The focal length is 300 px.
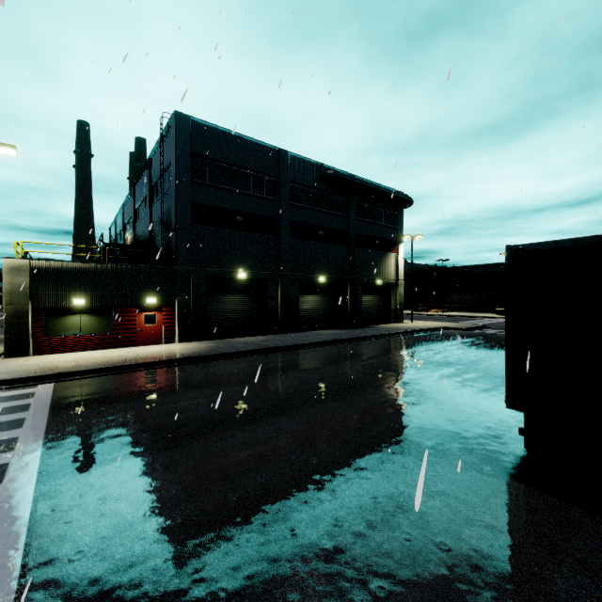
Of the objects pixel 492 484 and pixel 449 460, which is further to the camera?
pixel 449 460

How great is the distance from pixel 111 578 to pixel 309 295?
942 inches

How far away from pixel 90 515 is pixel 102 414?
4519 millimetres

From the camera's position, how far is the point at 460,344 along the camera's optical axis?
65.9 ft

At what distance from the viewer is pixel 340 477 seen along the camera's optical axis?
5.29 m

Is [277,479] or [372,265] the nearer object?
[277,479]

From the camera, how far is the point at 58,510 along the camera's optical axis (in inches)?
177

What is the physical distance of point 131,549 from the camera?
3775 mm

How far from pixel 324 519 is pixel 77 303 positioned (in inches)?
695

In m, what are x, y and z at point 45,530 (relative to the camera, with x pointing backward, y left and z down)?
(-4.11, 3.48, 3.12)

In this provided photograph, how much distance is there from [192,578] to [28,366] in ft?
46.5

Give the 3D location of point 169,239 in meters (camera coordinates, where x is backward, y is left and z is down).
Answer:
(-21.31, 9.29, -4.36)

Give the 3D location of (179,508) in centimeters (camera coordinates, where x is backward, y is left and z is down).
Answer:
(-452, 183, 311)

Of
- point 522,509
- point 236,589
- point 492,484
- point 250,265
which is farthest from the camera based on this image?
point 250,265

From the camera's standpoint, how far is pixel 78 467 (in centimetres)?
561

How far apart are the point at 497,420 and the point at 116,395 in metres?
11.2

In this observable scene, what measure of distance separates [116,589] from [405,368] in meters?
12.2

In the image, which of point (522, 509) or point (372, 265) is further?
point (372, 265)

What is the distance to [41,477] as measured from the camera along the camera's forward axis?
532 cm

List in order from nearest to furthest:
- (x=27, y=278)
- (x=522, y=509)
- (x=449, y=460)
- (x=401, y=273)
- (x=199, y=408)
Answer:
(x=522, y=509) < (x=449, y=460) < (x=199, y=408) < (x=27, y=278) < (x=401, y=273)

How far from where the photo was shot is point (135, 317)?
18.2m

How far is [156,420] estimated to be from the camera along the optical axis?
7.76m

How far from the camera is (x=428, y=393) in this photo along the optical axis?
389 inches
